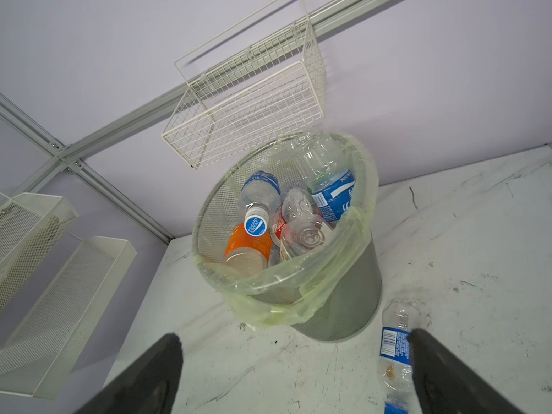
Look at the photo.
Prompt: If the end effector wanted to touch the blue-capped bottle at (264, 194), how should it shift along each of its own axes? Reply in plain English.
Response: It's 4.1 cm left, 6.8 cm down and 28.6 cm forward in the gripper's frame.

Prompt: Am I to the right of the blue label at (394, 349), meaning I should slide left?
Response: no

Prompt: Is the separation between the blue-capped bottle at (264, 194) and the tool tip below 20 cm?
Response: no

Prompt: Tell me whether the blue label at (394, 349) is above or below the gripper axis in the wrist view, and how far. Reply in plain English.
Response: About 25.5 cm down.

